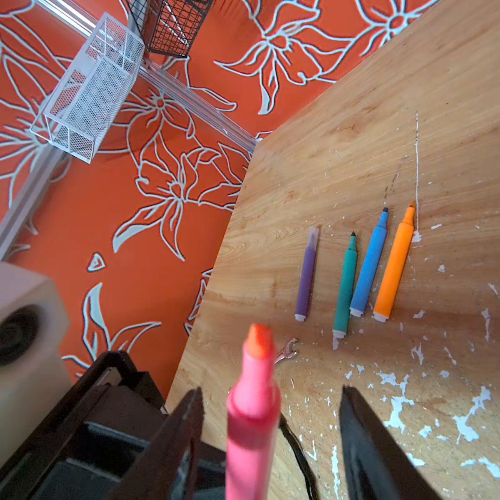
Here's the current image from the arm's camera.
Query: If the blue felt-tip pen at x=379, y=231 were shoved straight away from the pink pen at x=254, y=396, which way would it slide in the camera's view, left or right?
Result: right
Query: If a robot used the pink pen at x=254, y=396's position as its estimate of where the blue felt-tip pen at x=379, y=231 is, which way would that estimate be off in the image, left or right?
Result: left
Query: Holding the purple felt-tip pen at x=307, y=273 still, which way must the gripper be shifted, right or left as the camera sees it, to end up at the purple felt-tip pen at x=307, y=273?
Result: right
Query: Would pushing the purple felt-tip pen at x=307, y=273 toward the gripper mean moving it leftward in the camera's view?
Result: yes
